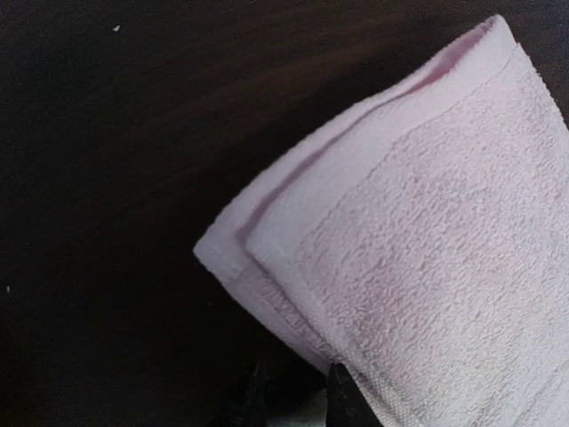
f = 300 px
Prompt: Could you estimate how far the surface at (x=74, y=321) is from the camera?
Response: 8.9 centimetres

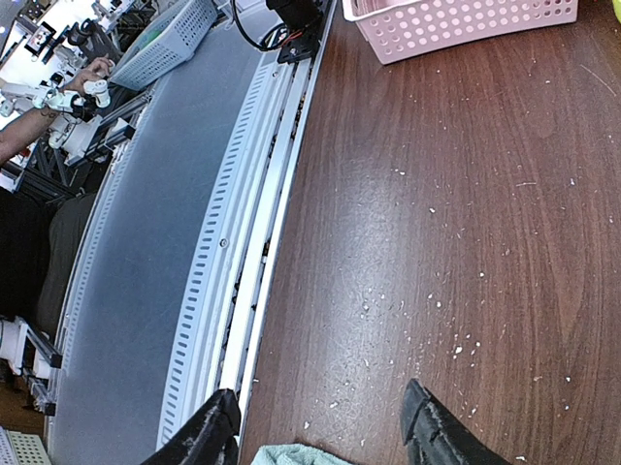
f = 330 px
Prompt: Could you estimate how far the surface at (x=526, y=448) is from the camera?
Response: 16.7 centimetres

